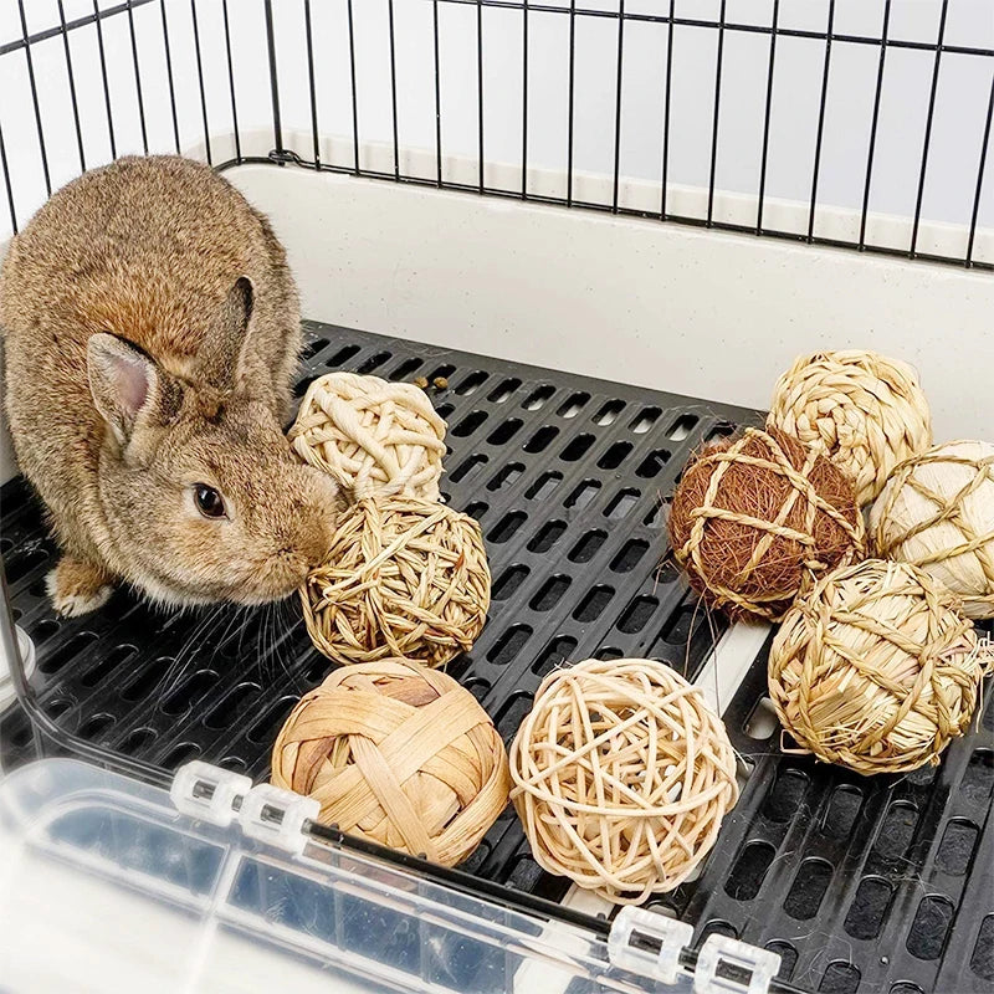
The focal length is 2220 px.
camera-to-loose woven rattan ball at pixel 623,777 distance (millimeters) = 665
camera-to-plastic clip latch at pixel 647,943 distance (millimeters) = 580
camera-to-pixel 984,851 distance (millimeters) = 718
camera-to-pixel 911,706 distance (millimeters) = 719
camera-to-pixel 256,441 distance (millimeters) = 831
camera-to-pixel 764,567 distance (millimeters) = 789
dist pixel 256,441 to the plastic clip latch at pixel 647,943 (millimeters) = 314
